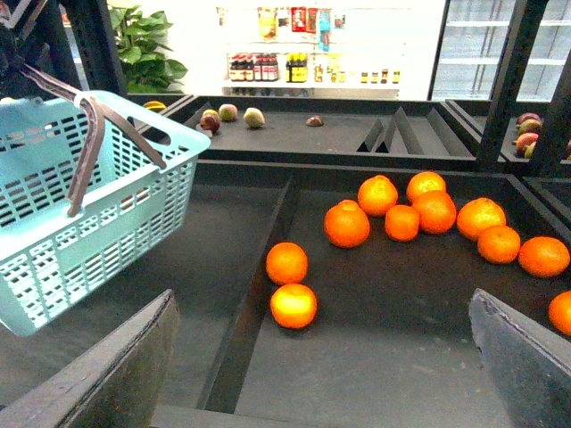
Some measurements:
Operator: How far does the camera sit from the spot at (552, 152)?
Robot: I'd say 88.4 centimetres.
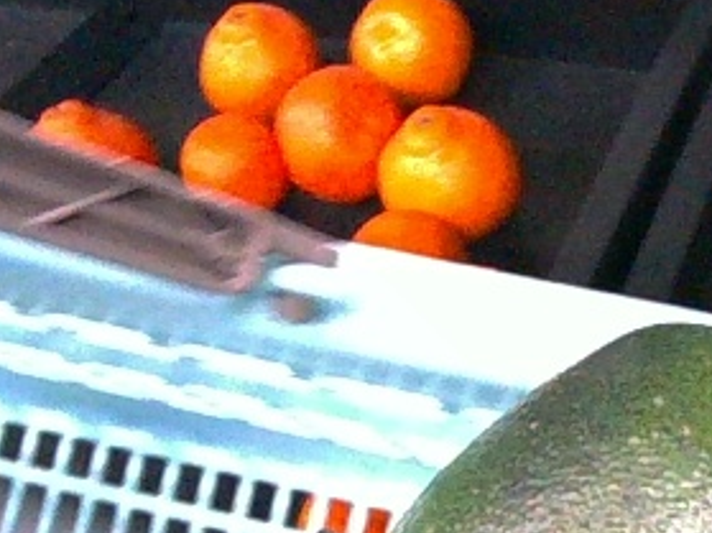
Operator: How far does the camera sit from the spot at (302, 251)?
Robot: I'd say 16.4 centimetres.
